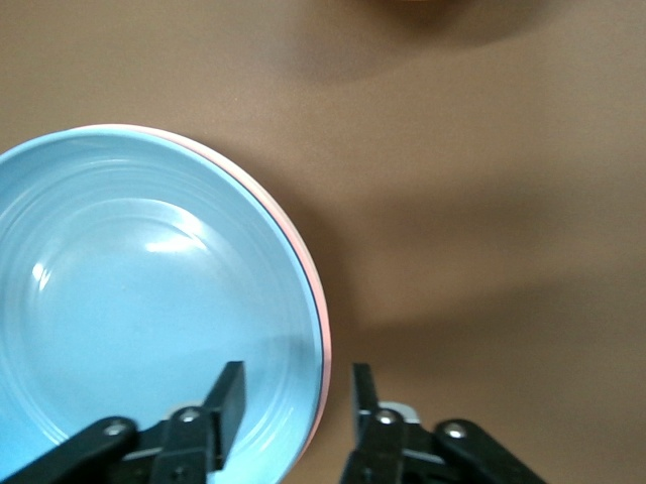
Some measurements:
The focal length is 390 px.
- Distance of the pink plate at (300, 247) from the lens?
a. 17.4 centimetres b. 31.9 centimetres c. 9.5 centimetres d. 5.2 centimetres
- a.
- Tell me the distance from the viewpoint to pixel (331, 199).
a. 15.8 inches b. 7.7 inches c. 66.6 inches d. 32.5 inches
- b.
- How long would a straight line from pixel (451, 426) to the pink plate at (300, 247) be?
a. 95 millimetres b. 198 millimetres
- a.
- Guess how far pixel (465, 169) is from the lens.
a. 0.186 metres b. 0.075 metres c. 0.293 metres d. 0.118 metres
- a.
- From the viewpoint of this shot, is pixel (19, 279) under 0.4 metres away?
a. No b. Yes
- b.
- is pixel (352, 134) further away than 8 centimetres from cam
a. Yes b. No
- a.
